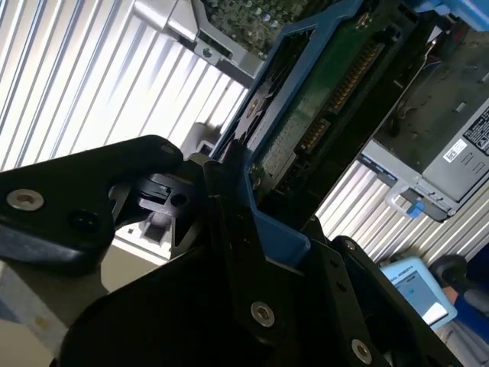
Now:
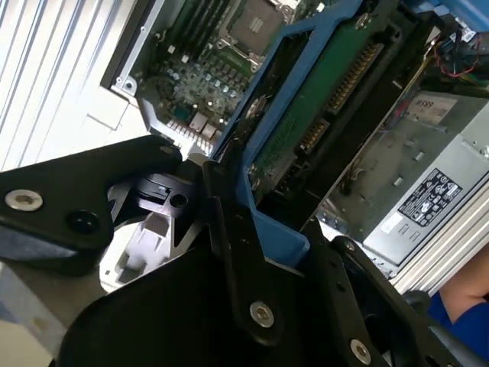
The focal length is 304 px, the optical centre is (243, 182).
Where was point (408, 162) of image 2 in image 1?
[471, 86]
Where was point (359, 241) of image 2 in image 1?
[418, 173]
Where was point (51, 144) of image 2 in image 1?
[76, 83]
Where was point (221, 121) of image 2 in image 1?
[260, 54]
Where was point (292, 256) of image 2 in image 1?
moved
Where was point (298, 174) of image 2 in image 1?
moved
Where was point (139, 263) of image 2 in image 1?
[165, 218]
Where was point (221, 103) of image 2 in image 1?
[260, 35]
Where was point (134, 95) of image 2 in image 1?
out of view
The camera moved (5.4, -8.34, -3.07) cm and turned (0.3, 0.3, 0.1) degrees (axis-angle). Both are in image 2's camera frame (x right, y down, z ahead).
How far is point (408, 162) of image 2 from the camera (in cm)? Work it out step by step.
Match in image 1: (471, 86)
Lens distortion: small
Without the rotation = (471, 86) rotated by (-0.3, -0.3, -0.1) degrees = (468, 88)
Shift in y = 88 - 162 = -74 px
Pixels from centre = 88 - 182 = -94 px
Depth = (focal length * move down - pixels from centre * move ahead) / shift = (304 * (-8.34) - (-94) * (-3.07)) / (-74) = (-2535.36 - 288.58) / (-74) = -2823.94 / (-74) = 38.2 cm
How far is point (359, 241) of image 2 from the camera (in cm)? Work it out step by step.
Match in image 1: (418, 173)
Lens distortion: small
Without the rotation = (418, 173) rotated by (-0.3, -0.3, -0.1) degrees = (416, 174)
Shift in y = 174 - 241 = -67 px
Pixels from centre = 174 - 182 = -8 px
Depth = (focal length * move down - pixels from centre * move ahead) / shift = (304 * (-8.34) - (-8) * (-3.07)) / (-67) = (-2535.36 - 24.56) / (-67) = -2559.92 / (-67) = 38.2 cm
